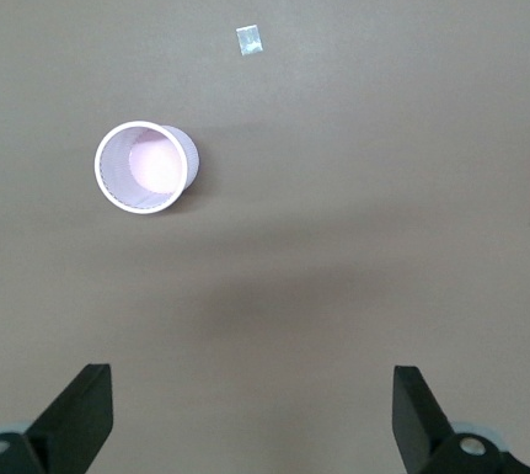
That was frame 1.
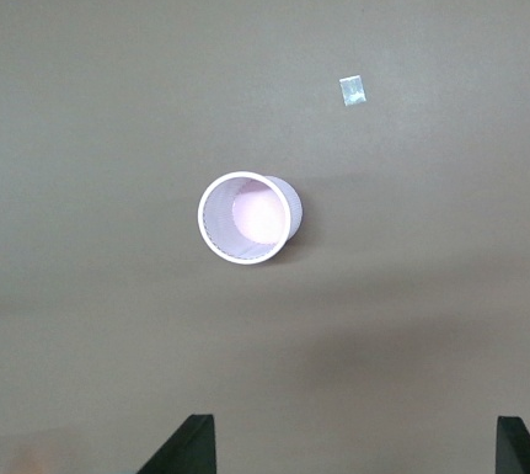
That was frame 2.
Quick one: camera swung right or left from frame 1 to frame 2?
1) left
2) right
1
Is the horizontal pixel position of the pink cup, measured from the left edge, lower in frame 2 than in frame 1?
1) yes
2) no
2
